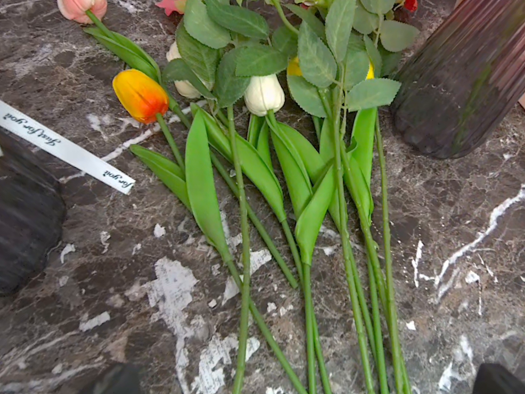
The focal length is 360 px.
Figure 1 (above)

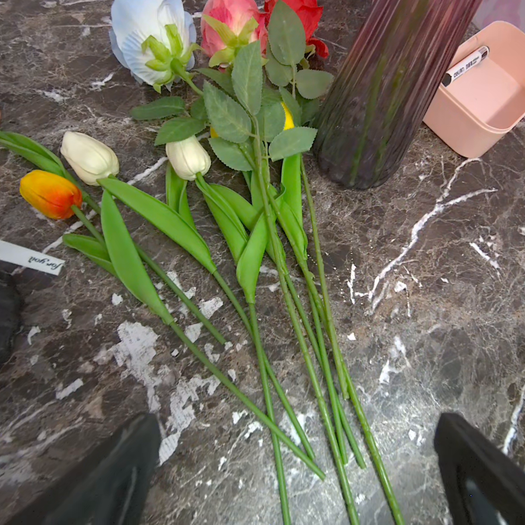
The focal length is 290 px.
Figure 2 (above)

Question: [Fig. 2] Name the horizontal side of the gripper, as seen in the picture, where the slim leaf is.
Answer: Left

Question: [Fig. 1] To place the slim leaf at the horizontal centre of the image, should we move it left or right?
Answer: Left

